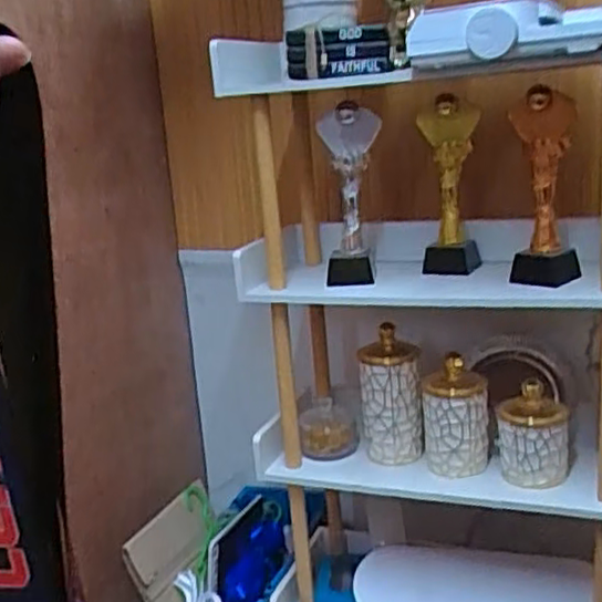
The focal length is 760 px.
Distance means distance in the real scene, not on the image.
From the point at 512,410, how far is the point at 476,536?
334 millimetres

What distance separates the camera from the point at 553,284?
109.7 centimetres

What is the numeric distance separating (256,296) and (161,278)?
1.542ft

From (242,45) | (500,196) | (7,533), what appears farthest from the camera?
(500,196)

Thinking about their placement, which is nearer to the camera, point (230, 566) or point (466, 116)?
point (466, 116)

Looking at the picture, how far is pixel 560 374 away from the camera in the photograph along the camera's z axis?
1.380m

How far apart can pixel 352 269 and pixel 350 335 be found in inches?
8.44

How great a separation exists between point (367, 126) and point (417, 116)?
0.261 ft

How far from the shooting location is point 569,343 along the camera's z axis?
135.7cm

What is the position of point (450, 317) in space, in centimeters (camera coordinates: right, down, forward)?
(26.4, 2.8, 132.4)

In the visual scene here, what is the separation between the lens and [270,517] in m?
1.603

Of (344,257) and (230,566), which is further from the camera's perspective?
(230,566)

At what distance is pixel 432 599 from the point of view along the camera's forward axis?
129.6 cm

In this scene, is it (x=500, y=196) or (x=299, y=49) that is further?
(x=500, y=196)

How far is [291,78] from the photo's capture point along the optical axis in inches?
43.05

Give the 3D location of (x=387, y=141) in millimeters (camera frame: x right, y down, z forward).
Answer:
(140, -258, 1217)

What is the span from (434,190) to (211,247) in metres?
0.559

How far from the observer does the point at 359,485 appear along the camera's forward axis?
122.5 centimetres

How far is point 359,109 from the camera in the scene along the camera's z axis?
3.766 ft

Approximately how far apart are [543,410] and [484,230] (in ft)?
1.072

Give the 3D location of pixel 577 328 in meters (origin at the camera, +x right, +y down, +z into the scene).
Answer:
(0.493, 0.048, 1.340)

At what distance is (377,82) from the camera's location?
109.4 cm

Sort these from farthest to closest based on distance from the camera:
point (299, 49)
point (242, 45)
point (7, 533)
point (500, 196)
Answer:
point (500, 196), point (242, 45), point (299, 49), point (7, 533)
